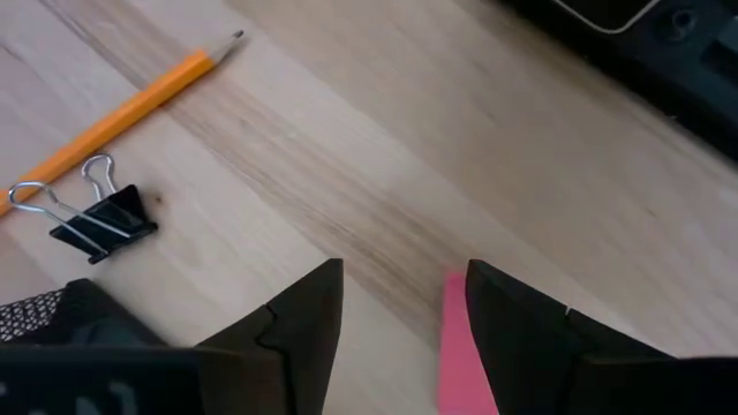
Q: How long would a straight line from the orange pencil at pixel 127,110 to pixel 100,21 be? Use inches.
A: Approx. 1.7 inches
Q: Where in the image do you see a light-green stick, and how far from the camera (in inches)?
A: The camera can't see the light-green stick from here.
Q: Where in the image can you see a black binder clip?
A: 98,219
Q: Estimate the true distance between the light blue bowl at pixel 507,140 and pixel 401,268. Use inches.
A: I can't answer that: there isn't a light blue bowl in the photo.
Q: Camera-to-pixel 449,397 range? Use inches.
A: Approx. 4.9 inches
